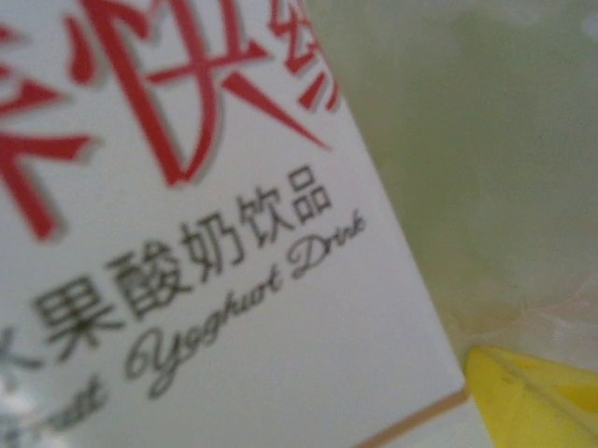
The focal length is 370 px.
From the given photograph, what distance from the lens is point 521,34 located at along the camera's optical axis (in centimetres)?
7.7

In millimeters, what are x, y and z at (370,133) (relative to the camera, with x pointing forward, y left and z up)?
(83, -16, 21)

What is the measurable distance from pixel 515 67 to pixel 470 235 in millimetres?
38

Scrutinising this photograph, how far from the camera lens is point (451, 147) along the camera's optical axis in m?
0.083

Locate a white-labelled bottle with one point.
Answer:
(188, 261)

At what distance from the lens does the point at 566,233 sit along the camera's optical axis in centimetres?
8.6

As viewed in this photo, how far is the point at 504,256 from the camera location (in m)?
0.087

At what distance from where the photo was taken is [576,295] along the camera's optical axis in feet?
0.290

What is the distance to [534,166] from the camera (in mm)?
83

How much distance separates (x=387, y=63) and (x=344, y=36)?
0.011 meters

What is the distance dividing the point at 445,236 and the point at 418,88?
0.115 ft

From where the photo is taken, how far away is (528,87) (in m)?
0.079

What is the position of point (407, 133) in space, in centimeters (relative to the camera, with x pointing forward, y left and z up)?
(8.3, -2.4, 2.1)

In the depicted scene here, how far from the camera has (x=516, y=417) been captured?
0.071 metres

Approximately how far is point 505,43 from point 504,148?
0.074 ft
